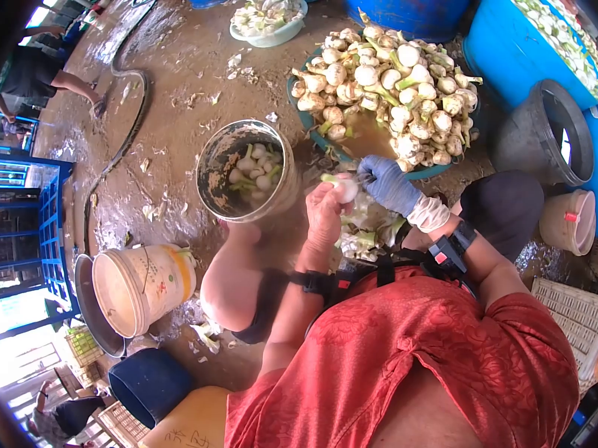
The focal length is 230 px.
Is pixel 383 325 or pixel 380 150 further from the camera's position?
pixel 380 150

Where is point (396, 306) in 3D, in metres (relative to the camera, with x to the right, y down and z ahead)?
(0.113, 0.097, 0.237)

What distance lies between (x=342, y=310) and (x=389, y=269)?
0.478 ft

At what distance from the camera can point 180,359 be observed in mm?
891

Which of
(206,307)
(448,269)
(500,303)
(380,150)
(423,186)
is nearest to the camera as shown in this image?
(500,303)

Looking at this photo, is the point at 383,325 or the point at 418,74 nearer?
the point at 383,325

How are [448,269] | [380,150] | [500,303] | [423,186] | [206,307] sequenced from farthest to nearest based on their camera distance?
[423,186] > [380,150] > [206,307] > [448,269] > [500,303]

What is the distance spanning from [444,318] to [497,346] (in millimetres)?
70

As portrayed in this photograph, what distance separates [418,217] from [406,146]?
221 millimetres

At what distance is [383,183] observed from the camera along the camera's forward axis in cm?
33.1

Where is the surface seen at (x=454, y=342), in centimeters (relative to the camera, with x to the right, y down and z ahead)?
(14.9, 11.5, 16.0)

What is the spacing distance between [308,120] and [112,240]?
115.8 cm

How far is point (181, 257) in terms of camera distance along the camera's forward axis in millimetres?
780

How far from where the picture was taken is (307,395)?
18.1 cm

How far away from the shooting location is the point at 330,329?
26.0 cm

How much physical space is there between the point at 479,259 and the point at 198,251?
0.873 metres

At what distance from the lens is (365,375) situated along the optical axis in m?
0.176

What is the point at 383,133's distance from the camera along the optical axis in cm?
56.0

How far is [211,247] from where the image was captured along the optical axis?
821 millimetres

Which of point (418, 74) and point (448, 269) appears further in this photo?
point (418, 74)

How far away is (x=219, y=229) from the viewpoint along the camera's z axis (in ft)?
2.642

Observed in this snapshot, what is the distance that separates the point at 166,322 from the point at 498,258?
3.971 feet

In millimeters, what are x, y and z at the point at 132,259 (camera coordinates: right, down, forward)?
(-501, 104, 548)
